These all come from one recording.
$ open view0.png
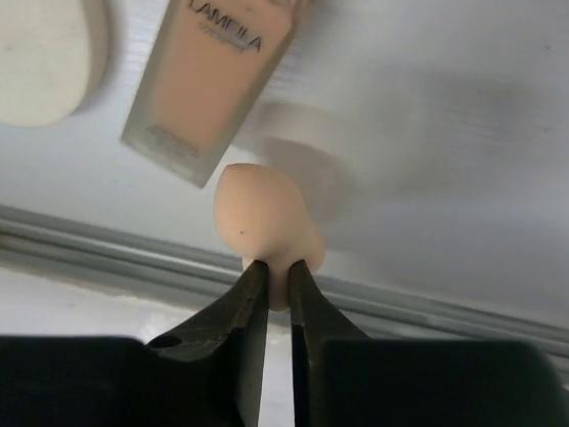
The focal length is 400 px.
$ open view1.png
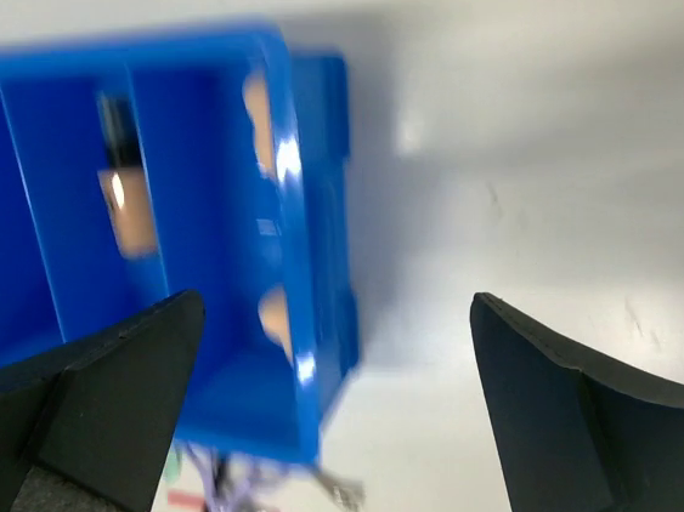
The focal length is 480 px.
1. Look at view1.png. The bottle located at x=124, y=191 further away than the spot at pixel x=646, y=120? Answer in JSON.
{"answer": true}
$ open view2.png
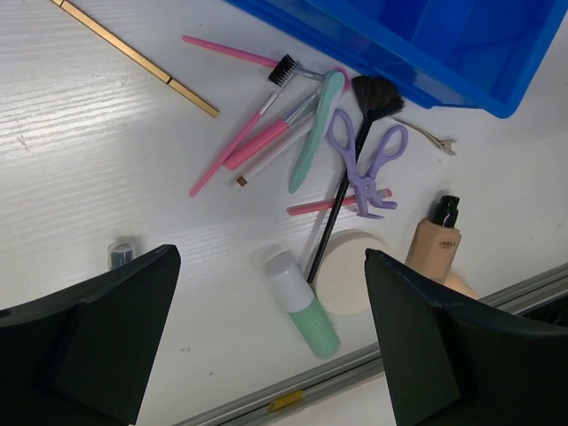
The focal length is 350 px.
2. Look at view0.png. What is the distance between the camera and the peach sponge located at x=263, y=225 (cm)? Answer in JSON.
{"answer_cm": 13.6}
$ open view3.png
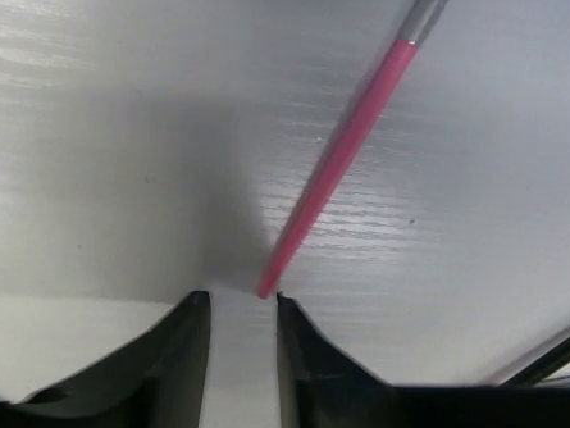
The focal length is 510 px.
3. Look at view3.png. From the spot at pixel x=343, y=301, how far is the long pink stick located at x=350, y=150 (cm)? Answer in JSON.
{"answer_cm": 5.2}
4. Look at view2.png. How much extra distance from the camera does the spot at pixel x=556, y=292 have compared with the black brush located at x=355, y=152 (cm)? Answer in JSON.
{"answer_cm": 16.9}
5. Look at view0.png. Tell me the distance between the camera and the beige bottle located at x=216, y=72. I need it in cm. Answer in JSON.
{"answer_cm": 11.1}
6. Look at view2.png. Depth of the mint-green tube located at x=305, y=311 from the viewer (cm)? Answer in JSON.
{"answer_cm": 31.7}
